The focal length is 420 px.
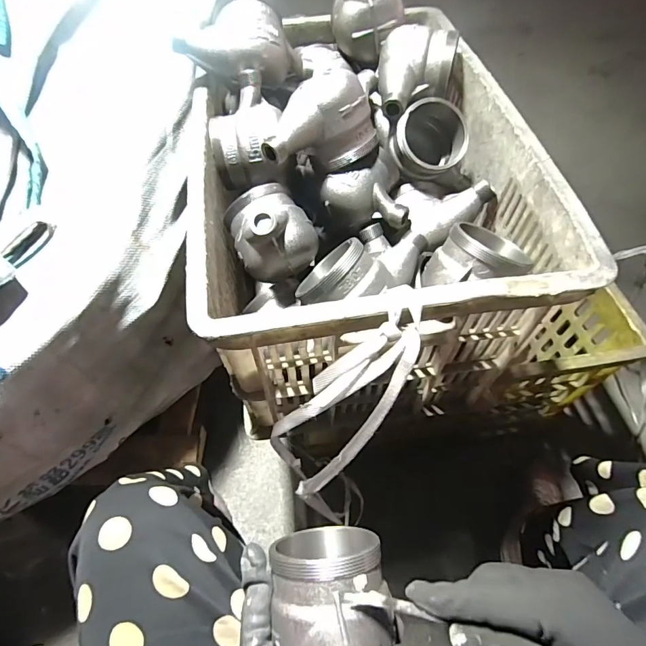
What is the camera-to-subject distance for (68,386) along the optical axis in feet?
1.57

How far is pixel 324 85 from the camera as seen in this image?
41.0cm

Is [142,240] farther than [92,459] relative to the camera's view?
No

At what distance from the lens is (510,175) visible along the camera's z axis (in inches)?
17.07

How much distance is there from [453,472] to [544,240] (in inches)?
21.77

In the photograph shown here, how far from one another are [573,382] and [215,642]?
603 millimetres

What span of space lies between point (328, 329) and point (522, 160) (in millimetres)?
266

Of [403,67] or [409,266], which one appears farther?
[403,67]

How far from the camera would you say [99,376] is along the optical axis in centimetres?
50.5

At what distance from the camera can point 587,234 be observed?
1.101 feet

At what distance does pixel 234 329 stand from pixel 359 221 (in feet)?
0.75

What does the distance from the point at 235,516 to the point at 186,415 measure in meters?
0.20

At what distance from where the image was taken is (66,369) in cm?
45.2

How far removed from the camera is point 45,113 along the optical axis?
49.1cm

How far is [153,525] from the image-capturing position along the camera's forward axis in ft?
1.15

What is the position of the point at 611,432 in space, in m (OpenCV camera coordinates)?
(0.572, 0.216, 0.859)

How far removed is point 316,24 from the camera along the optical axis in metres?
0.55

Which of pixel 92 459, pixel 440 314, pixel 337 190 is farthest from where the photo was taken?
pixel 92 459

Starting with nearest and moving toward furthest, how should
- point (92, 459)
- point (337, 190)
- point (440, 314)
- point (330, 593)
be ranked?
point (330, 593)
point (440, 314)
point (337, 190)
point (92, 459)

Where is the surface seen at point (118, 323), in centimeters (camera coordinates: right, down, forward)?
(-23.7, 0.0, 47.4)

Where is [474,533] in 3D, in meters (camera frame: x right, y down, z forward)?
(0.265, 0.369, 0.753)

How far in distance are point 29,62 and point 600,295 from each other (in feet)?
2.75

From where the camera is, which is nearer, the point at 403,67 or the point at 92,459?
the point at 403,67
